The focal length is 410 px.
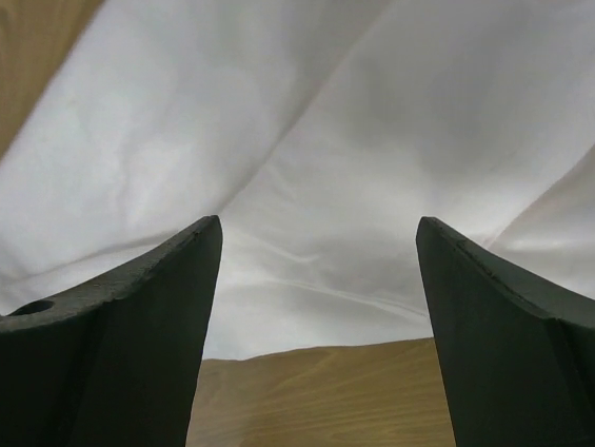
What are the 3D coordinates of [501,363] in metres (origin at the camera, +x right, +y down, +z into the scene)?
(0.041, 0.028, 0.077)

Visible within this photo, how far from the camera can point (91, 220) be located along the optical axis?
1.012 ft

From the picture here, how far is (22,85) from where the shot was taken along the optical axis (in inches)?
11.06

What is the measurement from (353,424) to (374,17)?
0.890ft

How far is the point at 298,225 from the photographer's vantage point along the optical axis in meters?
0.235

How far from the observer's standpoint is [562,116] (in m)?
0.160

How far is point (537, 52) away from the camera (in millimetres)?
154

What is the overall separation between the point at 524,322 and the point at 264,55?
0.581 feet

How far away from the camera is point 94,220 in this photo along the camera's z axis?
0.307 m

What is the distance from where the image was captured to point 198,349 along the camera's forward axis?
0.119m

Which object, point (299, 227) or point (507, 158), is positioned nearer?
point (507, 158)

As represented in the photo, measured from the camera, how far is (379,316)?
24.4 centimetres

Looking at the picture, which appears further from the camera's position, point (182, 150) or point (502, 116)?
point (182, 150)

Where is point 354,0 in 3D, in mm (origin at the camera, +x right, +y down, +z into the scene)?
(25, -98, 175)

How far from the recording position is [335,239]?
23.0 cm

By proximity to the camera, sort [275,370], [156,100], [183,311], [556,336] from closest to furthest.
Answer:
[556,336], [183,311], [156,100], [275,370]

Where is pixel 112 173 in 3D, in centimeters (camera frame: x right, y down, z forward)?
(-12.6, -3.4, 27.7)

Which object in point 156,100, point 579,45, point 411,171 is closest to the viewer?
point 579,45

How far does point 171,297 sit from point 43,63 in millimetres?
246

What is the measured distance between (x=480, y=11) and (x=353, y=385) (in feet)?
0.775

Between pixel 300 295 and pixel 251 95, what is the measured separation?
4.95 inches

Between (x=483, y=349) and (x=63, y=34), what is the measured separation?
284 millimetres

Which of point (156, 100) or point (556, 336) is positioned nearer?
point (556, 336)
